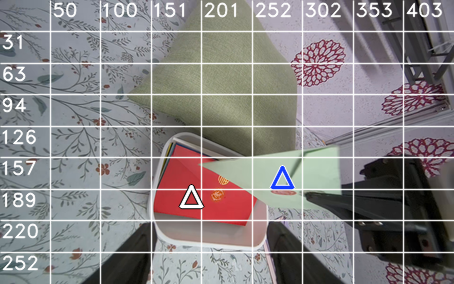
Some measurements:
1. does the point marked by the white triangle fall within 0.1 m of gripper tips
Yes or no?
no
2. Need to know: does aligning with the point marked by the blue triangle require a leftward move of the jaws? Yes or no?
no
